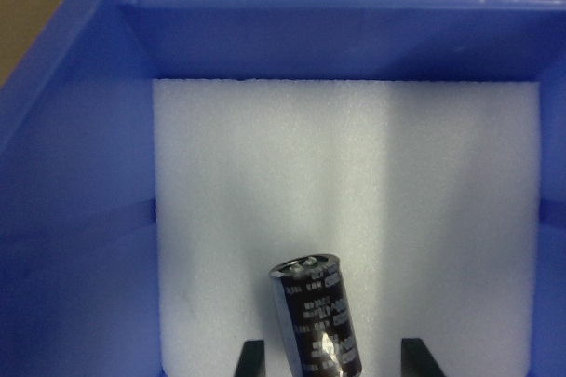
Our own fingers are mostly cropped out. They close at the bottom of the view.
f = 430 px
How far sideways must you move the gripper to be aligned with the capacitor (cm)? Number only. Use signs: + is right. -0.8
how far forward must the claw go to be level with the capacitor
[cm] Number only. 1.5
For the gripper to line up with the capacitor, what vertical move in the tool frame is needed (cm)? Number only. Positive means down. -2.2
